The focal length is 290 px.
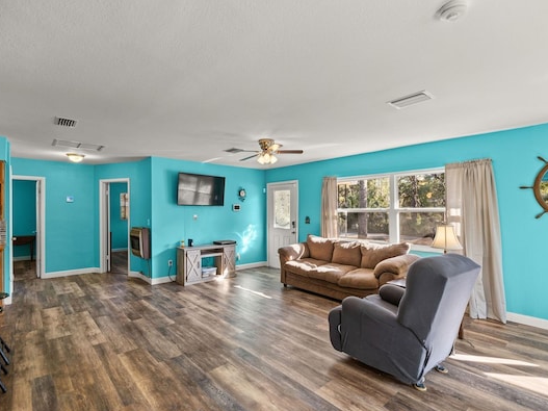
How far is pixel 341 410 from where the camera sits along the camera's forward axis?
214 cm

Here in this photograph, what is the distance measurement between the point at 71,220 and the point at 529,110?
7.96 meters

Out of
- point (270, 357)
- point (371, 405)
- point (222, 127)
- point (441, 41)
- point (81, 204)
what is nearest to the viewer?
point (441, 41)

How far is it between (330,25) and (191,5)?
2.54 ft

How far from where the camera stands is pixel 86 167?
6.44m

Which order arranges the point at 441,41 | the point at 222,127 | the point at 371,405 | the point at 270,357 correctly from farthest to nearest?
the point at 222,127
the point at 270,357
the point at 371,405
the point at 441,41

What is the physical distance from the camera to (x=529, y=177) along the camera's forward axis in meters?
3.74

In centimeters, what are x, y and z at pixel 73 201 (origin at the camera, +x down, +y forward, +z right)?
(-9, 626, -443)

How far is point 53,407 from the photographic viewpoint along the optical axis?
7.00 feet

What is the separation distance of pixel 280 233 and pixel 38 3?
6.16 metres

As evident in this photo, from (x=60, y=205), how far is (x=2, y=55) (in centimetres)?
513

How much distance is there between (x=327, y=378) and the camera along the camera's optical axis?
254 centimetres

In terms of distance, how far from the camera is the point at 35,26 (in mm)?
1621

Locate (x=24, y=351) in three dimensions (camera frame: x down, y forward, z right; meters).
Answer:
(1.52, 2.96, -2.60)

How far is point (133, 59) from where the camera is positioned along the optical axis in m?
2.01

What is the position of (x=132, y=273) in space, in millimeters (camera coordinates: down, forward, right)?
(1464, 6195, -3069)

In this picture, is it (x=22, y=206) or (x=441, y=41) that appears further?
(x=22, y=206)

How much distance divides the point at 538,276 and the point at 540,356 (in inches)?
45.6

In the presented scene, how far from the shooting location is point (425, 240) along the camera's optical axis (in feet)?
15.6

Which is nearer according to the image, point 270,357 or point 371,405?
point 371,405

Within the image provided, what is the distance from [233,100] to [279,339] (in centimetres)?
263

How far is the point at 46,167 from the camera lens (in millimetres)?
5946

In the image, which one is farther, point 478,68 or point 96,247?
point 96,247
